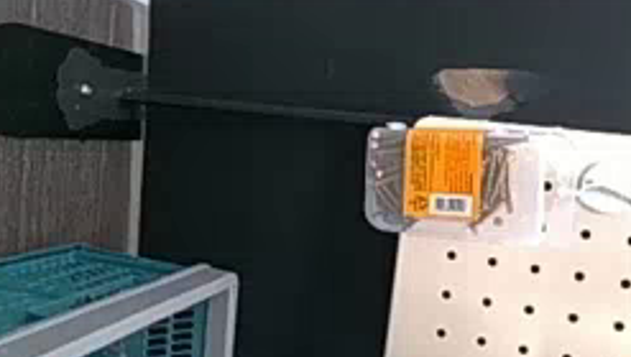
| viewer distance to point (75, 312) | 29.9cm |
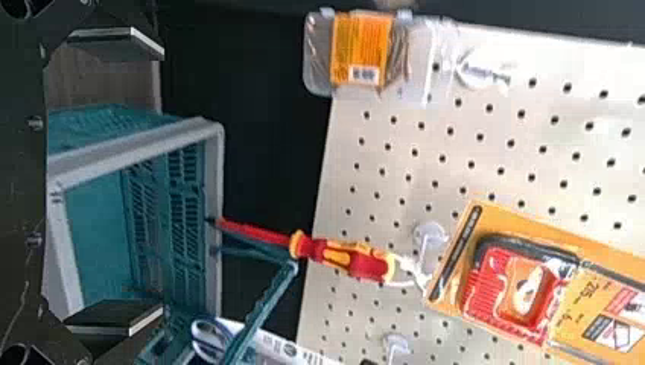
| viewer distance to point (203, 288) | 46.4cm |
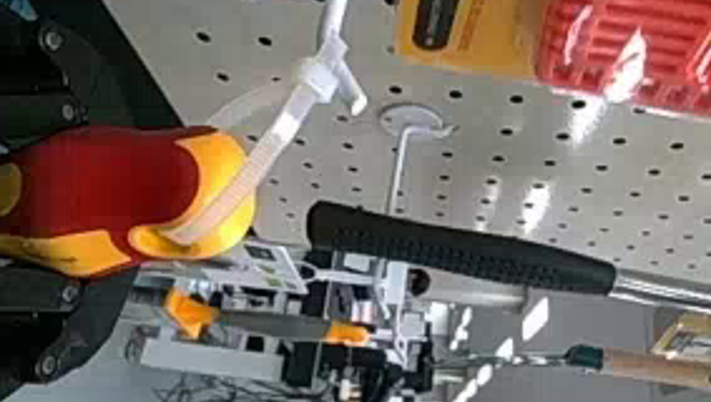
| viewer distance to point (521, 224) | 38.8cm |
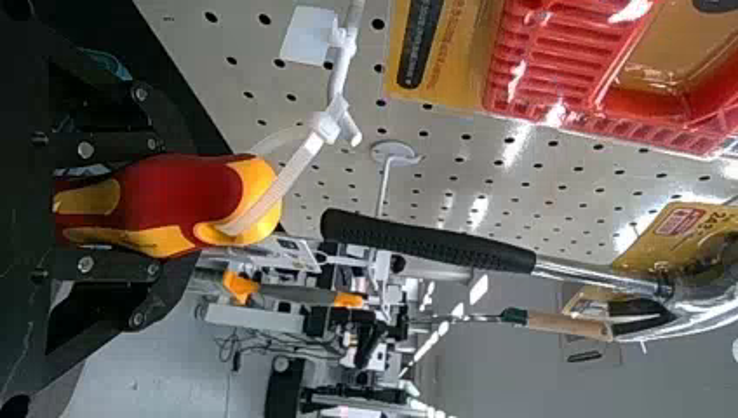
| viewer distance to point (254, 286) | 40.0cm |
